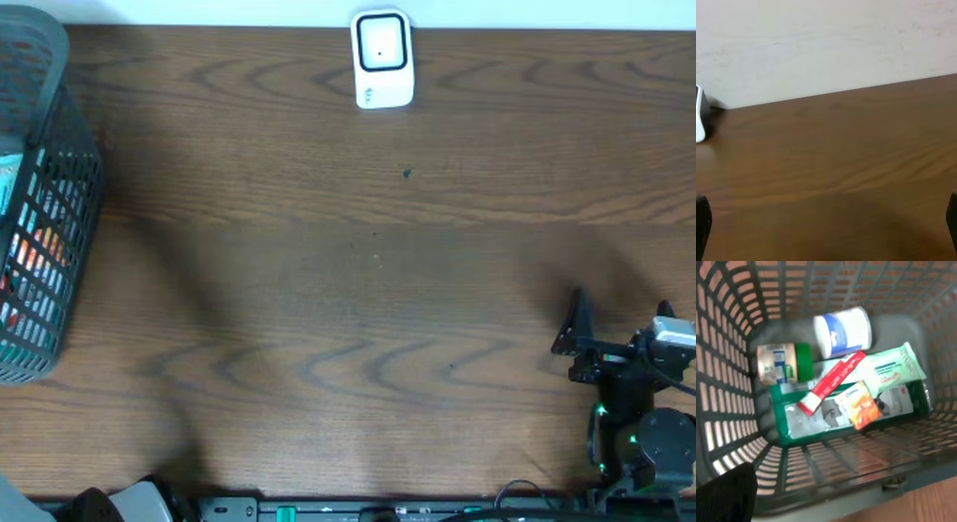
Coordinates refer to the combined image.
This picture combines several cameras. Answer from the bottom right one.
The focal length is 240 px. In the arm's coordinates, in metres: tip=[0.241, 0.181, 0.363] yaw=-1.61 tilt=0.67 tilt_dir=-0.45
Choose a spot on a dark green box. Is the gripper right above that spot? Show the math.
Dark green box: at (805, 424)
Where the gripper would land: (797, 438)
Gap right in the image: about 0.012 m
Gap up in the image: about 0.023 m
Image right, in the arm's axes = (cos(yaw), sin(yaw)) = (cos(-1.61), sin(-1.61)) = (-0.039, -0.999)
Image up, in the arm's axes = (-sin(yaw), cos(yaw)) = (0.999, -0.039)
Move = gap right * image right + gap up * image up = 0.012 * (-0.039, -0.999) + 0.023 * (0.999, -0.039) = (0.023, -0.013) m
Goal = tip + move = (0.241, 0.181) + (0.023, -0.013) = (0.264, 0.168) m
Distance to move = sqrt(0.023^2 + (-0.013)^2) = 0.026 m
Lined up (within 0.02 m)? 0.026 >= 0.02, so no
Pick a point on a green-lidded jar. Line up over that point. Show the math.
Green-lidded jar: at (784, 362)
Where the gripper would land: (797, 438)
Gap right in the image: about -0.030 m
Gap up in the image: about 0.117 m
Image right, in the arm's axes = (cos(yaw), sin(yaw)) = (cos(-1.61), sin(-1.61)) = (-0.039, -0.999)
Image up, in the arm's axes = (-sin(yaw), cos(yaw)) = (0.999, -0.039)
Move = gap right * image right + gap up * image up = -0.030 * (-0.039, -0.999) + 0.117 * (0.999, -0.039) = (0.118, 0.025) m
Goal = tip + move = (0.241, 0.181) + (0.118, 0.025) = (0.359, 0.206) m
Distance to move = sqrt(0.118^2 + 0.025^2) = 0.121 m
Lined up before moving (within 0.02 m)? 0.121 >= 0.02, so no
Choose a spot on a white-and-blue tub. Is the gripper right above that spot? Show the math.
White-and-blue tub: at (843, 332)
Where the gripper would land: (797, 438)
Gap right in the image: about 0.062 m
Gap up in the image: about 0.176 m
Image right, in the arm's axes = (cos(yaw), sin(yaw)) = (cos(-1.61), sin(-1.61)) = (-0.039, -0.999)
Image up, in the arm's axes = (-sin(yaw), cos(yaw)) = (0.999, -0.039)
Move = gap right * image right + gap up * image up = 0.062 * (-0.039, -0.999) + 0.176 * (0.999, -0.039) = (0.173, -0.069) m
Goal = tip + move = (0.241, 0.181) + (0.173, -0.069) = (0.414, 0.112) m
Distance to move = sqrt(0.173^2 + (-0.069)^2) = 0.186 m
Lined up (within 0.02 m)? 0.186 >= 0.02, so no
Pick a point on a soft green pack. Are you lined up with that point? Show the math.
Soft green pack: at (897, 370)
Where the gripper would land: (797, 438)
Gap right in the image: about 0.183 m
Gap up in the image: about 0.131 m
Image right, in the arm's axes = (cos(yaw), sin(yaw)) = (cos(-1.61), sin(-1.61)) = (-0.039, -0.999)
Image up, in the arm's axes = (-sin(yaw), cos(yaw)) = (0.999, -0.039)
Move = gap right * image right + gap up * image up = 0.183 * (-0.039, -0.999) + 0.131 * (0.999, -0.039) = (0.124, -0.188) m
Goal = tip + move = (0.241, 0.181) + (0.124, -0.188) = (0.365, -0.007) m
Distance to move = sqrt(0.124^2 + (-0.188)^2) = 0.225 m
Lined up (within 0.02 m)? 0.225 >= 0.02, so no
